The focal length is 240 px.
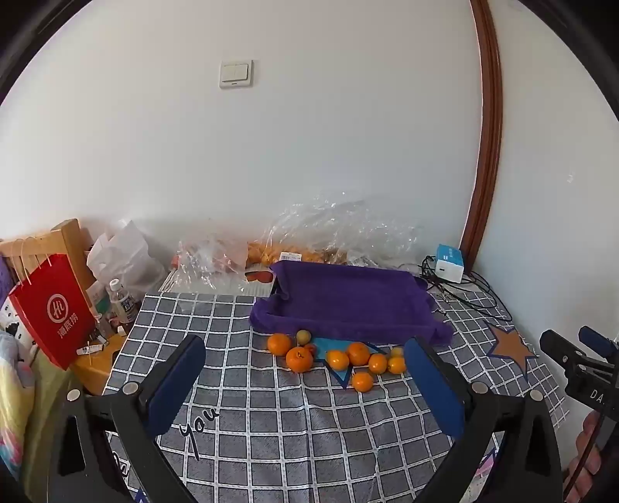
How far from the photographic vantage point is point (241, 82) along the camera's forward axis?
460 mm

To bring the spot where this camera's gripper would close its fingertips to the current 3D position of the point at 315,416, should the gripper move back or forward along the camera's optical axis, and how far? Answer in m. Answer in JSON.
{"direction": "forward", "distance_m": 0.146}

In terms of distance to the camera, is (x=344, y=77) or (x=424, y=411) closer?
(x=424, y=411)

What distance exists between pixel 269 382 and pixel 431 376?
297mm

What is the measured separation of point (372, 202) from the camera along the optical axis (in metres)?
0.66

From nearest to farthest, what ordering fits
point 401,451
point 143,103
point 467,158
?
1. point 401,451
2. point 143,103
3. point 467,158

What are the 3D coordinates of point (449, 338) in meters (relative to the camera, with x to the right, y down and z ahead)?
(0.286, 0.139, 0.398)

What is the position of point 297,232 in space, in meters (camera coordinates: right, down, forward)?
(-0.023, -0.097, 0.639)

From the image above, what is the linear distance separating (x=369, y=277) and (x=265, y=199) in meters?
0.35

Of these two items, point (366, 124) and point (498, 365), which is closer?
point (498, 365)

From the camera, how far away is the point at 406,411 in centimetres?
28.1

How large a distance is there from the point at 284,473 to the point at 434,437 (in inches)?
8.42

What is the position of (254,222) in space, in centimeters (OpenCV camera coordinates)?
(-14.6, -13.3, 66.3)

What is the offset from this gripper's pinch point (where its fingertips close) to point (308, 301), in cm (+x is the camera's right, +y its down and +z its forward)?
(0.5, 3.4, 36.9)

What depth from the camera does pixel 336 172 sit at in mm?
611

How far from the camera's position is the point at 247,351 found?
14.52 inches

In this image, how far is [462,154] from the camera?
58.6 centimetres

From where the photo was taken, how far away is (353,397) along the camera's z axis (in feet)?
1.02

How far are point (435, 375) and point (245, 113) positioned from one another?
65.7cm

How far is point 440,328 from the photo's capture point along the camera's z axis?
0.40 m

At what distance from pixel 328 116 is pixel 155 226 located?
608 millimetres

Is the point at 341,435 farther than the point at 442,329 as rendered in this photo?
No

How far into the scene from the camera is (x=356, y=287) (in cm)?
55.3

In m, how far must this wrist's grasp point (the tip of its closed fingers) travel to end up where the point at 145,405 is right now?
0.09

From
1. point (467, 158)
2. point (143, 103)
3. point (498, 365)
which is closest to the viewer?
point (498, 365)

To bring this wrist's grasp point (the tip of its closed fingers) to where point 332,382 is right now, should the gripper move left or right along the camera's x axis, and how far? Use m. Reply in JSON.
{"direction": "right", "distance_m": 0.042}

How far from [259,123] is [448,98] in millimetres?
585
